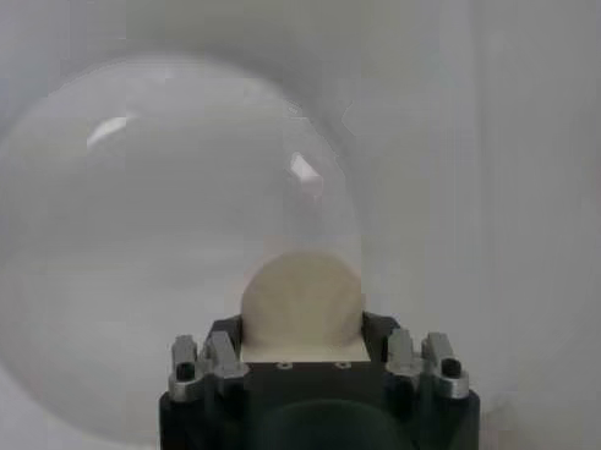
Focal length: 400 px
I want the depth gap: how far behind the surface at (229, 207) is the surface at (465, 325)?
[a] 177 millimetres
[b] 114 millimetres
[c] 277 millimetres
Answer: [b]
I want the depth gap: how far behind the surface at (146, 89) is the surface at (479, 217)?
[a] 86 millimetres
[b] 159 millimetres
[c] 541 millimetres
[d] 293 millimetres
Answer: [b]
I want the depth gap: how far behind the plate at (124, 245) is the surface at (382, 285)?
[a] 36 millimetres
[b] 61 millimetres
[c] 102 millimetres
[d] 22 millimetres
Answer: [c]
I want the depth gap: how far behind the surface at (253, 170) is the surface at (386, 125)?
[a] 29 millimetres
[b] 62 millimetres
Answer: [b]
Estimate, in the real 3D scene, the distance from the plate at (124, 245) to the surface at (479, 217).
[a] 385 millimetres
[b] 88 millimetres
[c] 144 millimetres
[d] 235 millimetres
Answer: [a]
